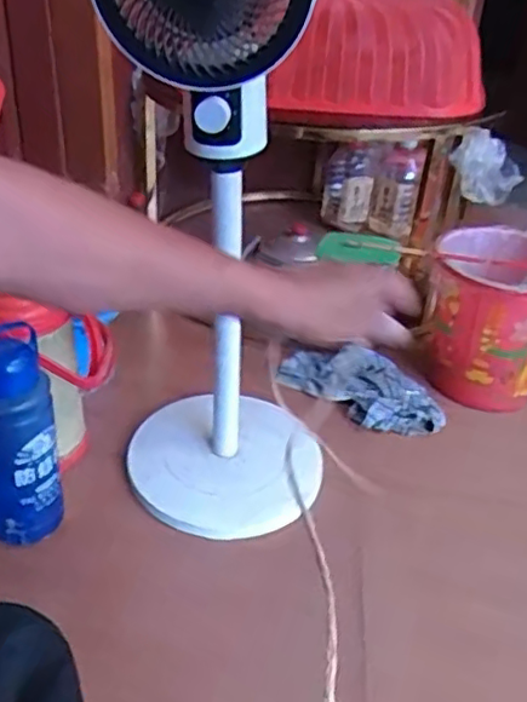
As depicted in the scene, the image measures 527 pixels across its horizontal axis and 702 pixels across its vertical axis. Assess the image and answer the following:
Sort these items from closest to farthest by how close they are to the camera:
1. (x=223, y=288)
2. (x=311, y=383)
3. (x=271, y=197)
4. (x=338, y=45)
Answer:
(x=223, y=288) → (x=338, y=45) → (x=311, y=383) → (x=271, y=197)

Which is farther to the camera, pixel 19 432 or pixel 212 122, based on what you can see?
pixel 19 432

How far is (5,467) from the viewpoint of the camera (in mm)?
898

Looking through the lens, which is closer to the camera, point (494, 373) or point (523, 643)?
point (523, 643)

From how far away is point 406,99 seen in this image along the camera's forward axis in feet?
3.967

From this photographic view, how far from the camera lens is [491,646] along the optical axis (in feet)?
3.020

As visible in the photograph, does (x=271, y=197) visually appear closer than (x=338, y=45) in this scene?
No

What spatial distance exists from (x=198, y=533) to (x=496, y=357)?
22.68 inches

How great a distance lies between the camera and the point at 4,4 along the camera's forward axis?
3.535 feet

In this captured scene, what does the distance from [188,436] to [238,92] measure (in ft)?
1.856

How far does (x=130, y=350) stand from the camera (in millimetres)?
1374

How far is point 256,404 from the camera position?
1.226 metres

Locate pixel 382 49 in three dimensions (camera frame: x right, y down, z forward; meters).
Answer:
(0.195, -0.497, 1.144)

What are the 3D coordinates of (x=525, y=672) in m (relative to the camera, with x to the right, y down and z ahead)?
(0.307, 0.378, 0.892)

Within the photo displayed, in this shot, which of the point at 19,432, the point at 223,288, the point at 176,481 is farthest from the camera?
the point at 176,481

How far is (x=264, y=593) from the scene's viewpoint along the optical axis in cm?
100.7

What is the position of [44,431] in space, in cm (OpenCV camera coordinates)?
(-28.2, 10.3, 89.4)

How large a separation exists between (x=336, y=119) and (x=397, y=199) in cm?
56.6

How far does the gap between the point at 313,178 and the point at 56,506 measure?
1167 millimetres

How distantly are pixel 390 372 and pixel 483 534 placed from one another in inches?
13.27

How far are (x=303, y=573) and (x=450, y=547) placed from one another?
0.217m

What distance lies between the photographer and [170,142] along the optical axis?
1519 millimetres

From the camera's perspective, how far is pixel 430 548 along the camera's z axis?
105.5cm
